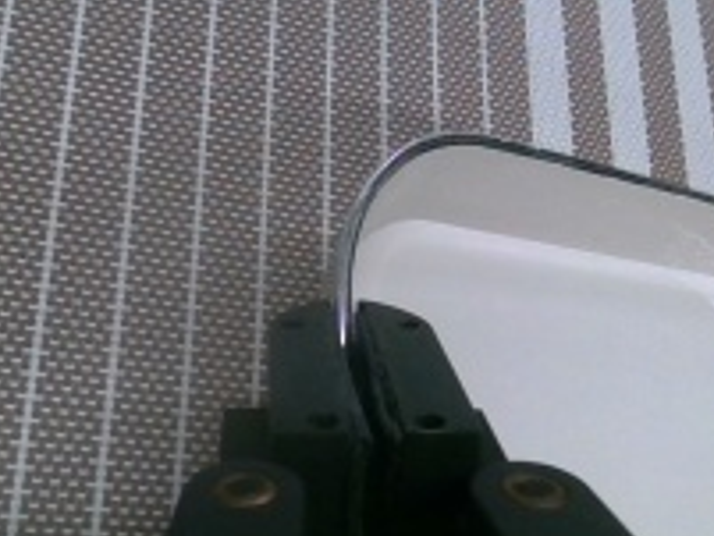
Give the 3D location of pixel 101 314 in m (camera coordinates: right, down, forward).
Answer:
(-0.044, 0.008, 0.129)

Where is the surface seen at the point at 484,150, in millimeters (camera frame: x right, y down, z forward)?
(23, -22, 150)

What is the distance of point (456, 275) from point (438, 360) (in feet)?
0.241

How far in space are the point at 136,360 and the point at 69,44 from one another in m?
0.061

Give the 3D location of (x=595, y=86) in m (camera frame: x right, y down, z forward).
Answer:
(0.056, -0.043, 0.196)

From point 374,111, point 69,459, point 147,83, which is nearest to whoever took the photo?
point 69,459

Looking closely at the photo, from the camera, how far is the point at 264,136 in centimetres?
15.3

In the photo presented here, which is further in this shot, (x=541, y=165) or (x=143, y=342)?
(x=541, y=165)

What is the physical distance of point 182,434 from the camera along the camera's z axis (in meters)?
0.128

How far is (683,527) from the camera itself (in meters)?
0.169

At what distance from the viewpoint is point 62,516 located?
0.380ft

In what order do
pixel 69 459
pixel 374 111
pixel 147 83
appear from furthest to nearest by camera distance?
pixel 374 111
pixel 147 83
pixel 69 459

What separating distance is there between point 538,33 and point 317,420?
0.142 m

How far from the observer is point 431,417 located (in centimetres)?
8.1

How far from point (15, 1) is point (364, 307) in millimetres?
90

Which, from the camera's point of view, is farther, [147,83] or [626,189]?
[626,189]

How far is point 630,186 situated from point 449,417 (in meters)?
0.105

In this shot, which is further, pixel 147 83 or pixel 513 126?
pixel 513 126

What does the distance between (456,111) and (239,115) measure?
0.166 feet

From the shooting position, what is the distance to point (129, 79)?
0.473 ft

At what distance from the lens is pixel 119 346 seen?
12.8 cm

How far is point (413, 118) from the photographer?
17.0 cm

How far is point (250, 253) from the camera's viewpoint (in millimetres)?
144
